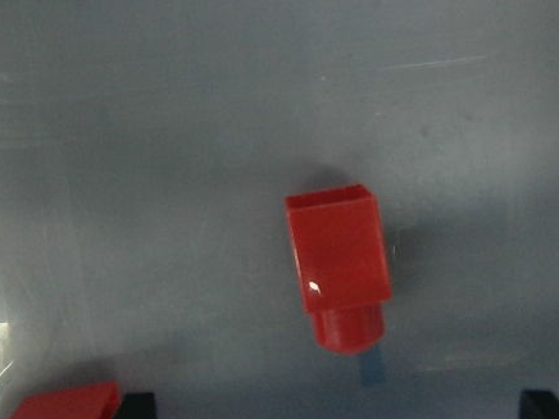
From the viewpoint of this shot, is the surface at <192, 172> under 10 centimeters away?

no

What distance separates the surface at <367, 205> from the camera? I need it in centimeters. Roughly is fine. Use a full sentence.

The camera sees the surface at <367, 205> at a depth of 20 centimeters.

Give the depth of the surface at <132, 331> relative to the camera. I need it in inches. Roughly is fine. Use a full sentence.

The distance between the lens and the surface at <132, 331> is 9 inches.

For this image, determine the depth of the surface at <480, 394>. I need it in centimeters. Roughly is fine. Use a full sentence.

Measured from the camera, the surface at <480, 394> is 25 centimeters away.

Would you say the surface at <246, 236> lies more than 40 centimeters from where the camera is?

no

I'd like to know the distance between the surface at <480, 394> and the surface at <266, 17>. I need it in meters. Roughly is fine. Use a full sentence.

The direct distance between the surface at <480, 394> and the surface at <266, 17> works out to 0.18 meters.

